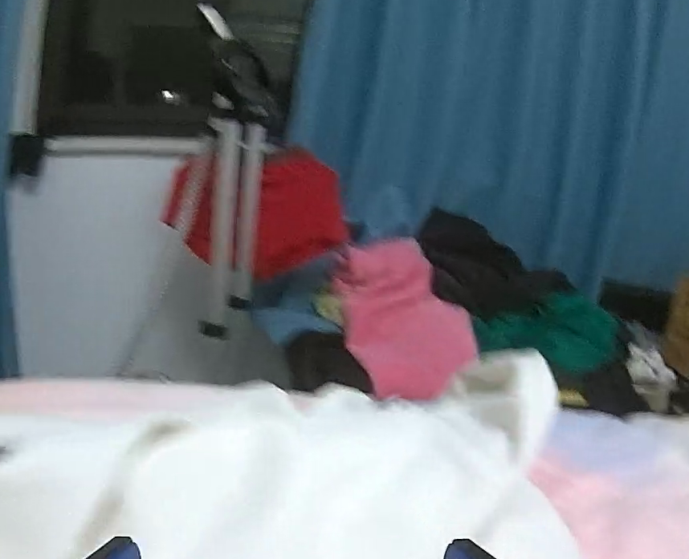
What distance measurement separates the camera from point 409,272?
1.470 meters

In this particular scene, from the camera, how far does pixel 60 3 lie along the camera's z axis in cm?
152.0

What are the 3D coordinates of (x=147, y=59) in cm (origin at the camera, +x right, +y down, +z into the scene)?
(-55.0, -66.6, 161.8)

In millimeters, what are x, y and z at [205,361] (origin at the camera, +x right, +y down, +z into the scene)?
(-389, 226, 1653)

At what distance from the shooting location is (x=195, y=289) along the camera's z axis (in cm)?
162.9

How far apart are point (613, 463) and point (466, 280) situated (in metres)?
0.857

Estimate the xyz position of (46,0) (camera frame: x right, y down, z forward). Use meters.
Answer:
(-0.838, -0.880, 1.501)

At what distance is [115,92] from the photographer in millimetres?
1624

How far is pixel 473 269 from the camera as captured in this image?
146.7 centimetres

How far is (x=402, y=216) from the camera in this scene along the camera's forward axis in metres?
1.629

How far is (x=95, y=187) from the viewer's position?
1.586 meters

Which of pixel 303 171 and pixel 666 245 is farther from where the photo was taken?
pixel 666 245

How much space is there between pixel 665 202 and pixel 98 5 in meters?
1.833

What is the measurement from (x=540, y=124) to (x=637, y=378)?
0.782 metres

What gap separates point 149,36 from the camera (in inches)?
63.19

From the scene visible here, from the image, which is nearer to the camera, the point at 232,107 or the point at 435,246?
the point at 232,107

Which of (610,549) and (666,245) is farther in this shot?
(666,245)

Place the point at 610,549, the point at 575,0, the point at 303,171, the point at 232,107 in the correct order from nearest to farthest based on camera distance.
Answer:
the point at 610,549 < the point at 232,107 < the point at 303,171 < the point at 575,0

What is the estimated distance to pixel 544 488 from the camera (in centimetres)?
55.2

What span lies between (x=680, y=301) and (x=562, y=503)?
1349mm

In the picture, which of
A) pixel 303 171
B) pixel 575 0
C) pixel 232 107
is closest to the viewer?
pixel 232 107

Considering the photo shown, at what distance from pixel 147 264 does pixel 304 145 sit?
0.554 metres

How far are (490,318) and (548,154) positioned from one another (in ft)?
2.074
